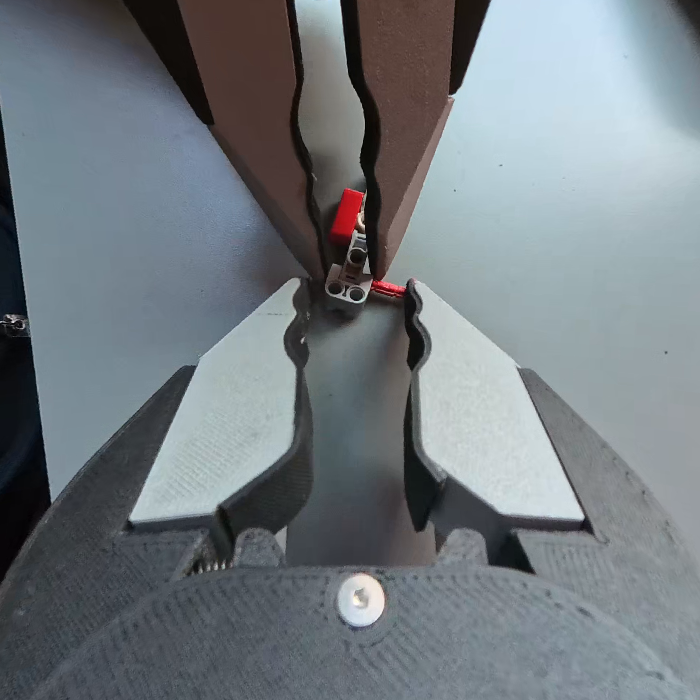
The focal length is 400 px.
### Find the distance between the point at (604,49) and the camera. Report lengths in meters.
Roughly 0.176 meters.

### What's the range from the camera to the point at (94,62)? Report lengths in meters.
The depth is 0.166 meters.

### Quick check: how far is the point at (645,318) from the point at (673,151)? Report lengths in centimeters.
They're about 8.0 centimeters apart.

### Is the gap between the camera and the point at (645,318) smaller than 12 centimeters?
No

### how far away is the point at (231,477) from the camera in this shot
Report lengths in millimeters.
Roughly 71 millimeters.

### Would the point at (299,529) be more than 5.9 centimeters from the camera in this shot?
Yes

